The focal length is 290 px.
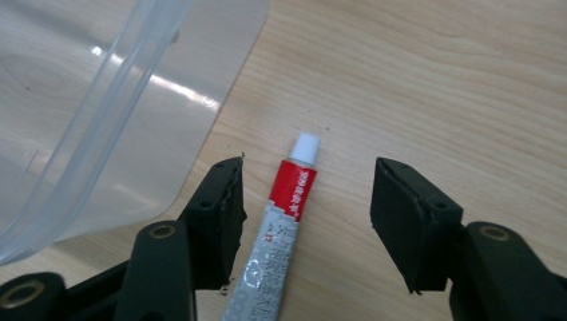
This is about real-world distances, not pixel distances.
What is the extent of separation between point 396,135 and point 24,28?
25.2 centimetres

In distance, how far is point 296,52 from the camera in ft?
0.617

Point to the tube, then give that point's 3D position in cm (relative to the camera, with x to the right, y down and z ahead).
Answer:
(284, 221), at (0.1, 3.3, 15.8)

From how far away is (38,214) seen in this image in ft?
0.574

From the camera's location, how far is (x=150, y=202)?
6.92 inches

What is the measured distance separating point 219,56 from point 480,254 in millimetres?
175

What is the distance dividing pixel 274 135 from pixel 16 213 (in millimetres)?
164

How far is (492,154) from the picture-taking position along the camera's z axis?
0.582 feet

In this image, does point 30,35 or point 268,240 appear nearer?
point 268,240

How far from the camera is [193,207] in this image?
0.238 feet

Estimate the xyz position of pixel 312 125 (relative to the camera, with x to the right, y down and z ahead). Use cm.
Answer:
(1.8, -2.2, 18.1)

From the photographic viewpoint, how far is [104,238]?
17.3cm

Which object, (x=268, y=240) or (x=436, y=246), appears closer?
(x=436, y=246)

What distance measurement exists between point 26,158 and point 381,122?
8.79 inches

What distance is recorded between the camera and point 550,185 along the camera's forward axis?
0.174 metres

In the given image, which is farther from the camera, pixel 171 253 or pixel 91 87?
pixel 91 87

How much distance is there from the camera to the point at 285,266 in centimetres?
15.7

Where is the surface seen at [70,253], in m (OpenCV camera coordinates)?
(-0.127, 0.056, 0.172)
